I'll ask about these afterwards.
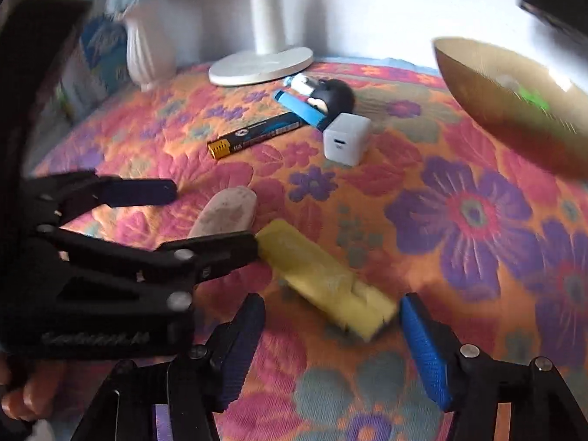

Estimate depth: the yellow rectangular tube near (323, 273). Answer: Approx. 118 millimetres.
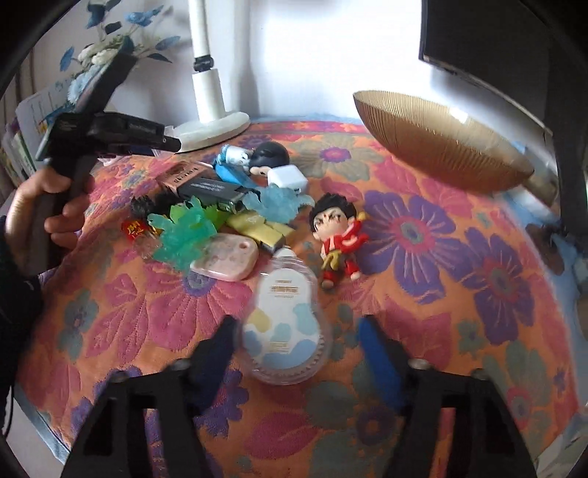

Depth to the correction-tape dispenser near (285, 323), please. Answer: Approx. 103 millimetres.
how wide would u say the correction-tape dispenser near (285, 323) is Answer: Approx. 40 millimetres.
